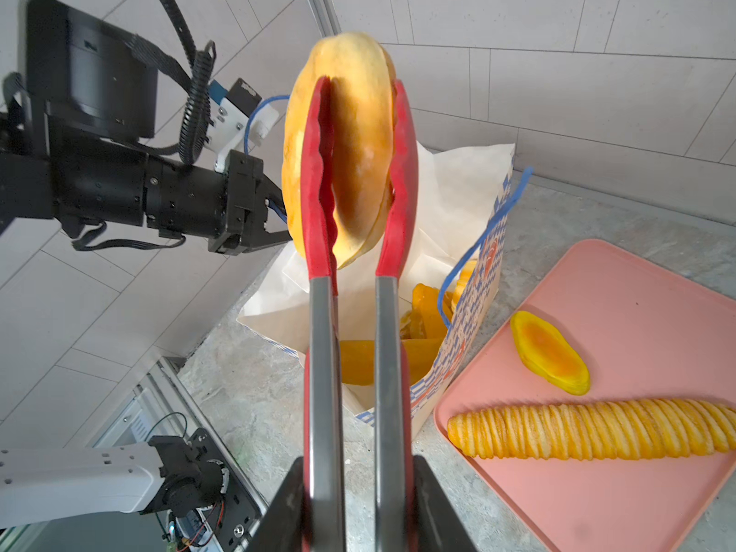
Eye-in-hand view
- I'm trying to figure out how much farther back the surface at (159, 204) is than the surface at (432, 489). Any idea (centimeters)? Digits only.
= 17.6
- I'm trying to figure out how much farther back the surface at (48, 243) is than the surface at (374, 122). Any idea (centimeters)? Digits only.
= 36.1
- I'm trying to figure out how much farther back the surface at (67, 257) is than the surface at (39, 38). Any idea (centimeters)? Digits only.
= 31.7
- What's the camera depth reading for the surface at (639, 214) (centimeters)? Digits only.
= 51.0
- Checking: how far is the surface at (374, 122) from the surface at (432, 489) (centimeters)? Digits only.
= 11.3
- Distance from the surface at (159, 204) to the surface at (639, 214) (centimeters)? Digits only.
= 65.7
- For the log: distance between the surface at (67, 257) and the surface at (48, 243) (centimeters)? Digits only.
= 3.2
